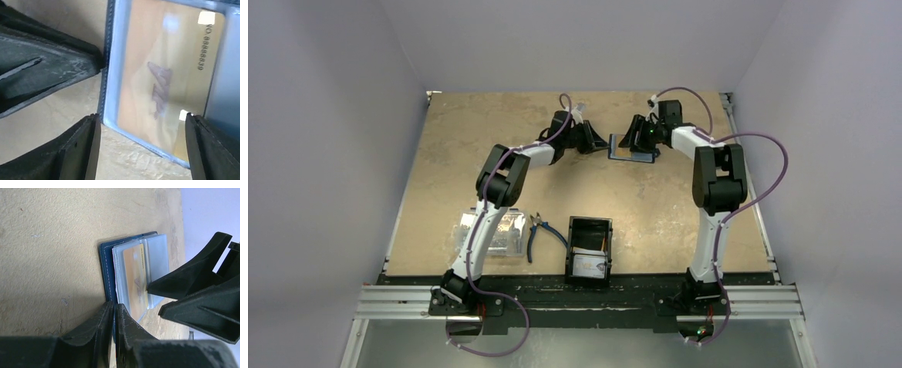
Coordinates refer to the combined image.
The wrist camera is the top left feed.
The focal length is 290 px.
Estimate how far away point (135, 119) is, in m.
0.182
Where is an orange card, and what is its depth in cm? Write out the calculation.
Location: (160, 60)
Edges: (123, 68), (209, 88)
Span in the image = √((209 − 123)² + (88 − 68)²) = 88 px
Physical span ≈ 5.4 cm
Distance from the camera = focal length × physical span / span in the image = 290 × 5.4 / 88 = 17.8 cm
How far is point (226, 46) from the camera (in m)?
0.148
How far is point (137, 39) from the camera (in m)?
0.171
